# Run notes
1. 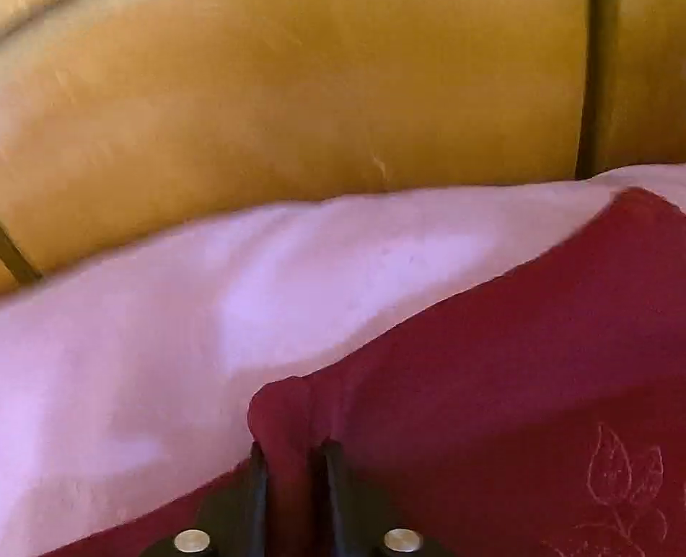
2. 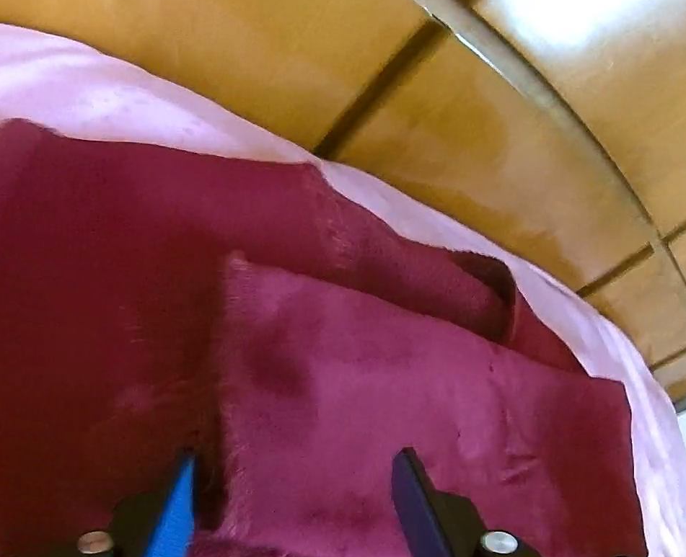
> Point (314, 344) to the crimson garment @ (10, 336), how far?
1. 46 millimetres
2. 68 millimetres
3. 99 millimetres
3
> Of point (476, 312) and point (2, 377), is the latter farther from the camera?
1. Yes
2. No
2
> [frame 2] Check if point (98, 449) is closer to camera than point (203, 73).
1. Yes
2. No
1
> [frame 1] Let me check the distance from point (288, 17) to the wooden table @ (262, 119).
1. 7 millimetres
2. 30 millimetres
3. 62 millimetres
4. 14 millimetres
3
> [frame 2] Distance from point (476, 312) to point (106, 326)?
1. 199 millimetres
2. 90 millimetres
1
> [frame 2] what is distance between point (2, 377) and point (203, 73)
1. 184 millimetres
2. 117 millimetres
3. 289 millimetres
3
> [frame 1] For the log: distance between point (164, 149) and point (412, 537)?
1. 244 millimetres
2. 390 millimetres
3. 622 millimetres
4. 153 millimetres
1
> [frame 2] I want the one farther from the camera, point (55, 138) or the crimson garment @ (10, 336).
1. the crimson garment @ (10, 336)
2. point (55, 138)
2
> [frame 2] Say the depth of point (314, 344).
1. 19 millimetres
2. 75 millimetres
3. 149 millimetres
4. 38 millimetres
3
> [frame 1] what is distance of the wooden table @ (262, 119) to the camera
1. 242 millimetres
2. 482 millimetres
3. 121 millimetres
1
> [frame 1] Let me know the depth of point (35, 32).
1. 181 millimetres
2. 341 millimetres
1
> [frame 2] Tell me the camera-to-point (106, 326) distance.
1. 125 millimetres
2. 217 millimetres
1
